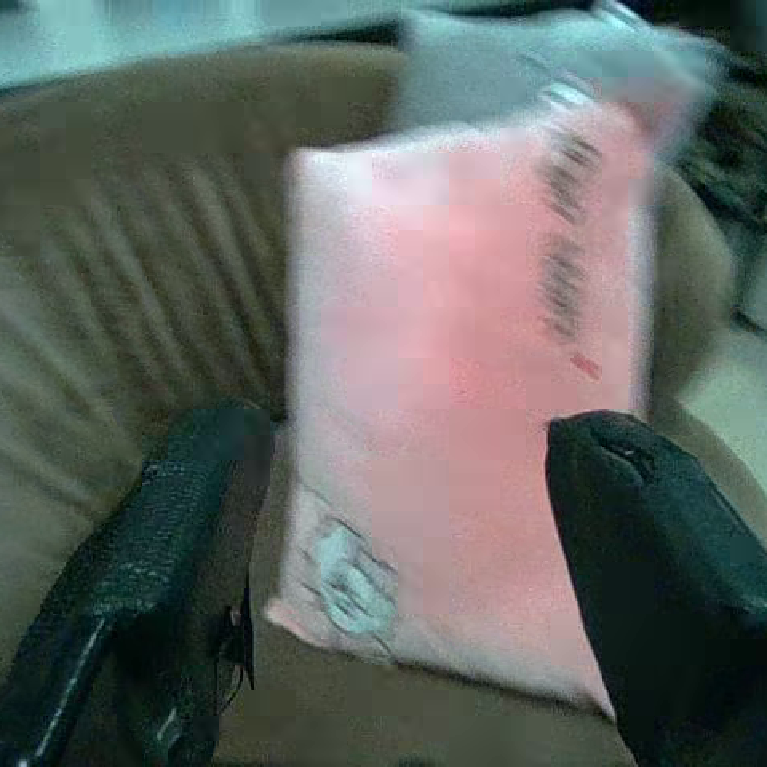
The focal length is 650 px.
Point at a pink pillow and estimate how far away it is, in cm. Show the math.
Pixel: (459, 368)
Opposite edges: (447, 669), (476, 125)
Size in the image = √((476 − 447)² + (669 − 125)²) = 545 px
True size ≈ 37.9 cm
Depth = focal length × true size / size in the image = 650 × 37.9 / 545 = 45.2 cm
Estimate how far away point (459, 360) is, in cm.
42.4
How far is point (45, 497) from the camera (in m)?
0.536
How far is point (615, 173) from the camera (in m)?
0.394
